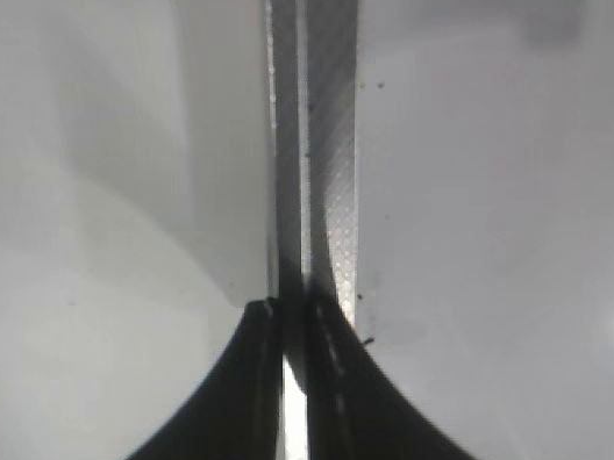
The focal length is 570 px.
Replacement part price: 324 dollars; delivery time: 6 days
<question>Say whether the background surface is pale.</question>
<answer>yes</answer>
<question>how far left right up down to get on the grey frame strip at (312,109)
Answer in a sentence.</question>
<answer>The move is 3 millimeters right and 53 millimeters up.</answer>
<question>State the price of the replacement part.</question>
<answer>324 dollars</answer>
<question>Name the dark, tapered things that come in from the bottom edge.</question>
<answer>gripper fingers</answer>
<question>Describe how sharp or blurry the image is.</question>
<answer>blurry</answer>
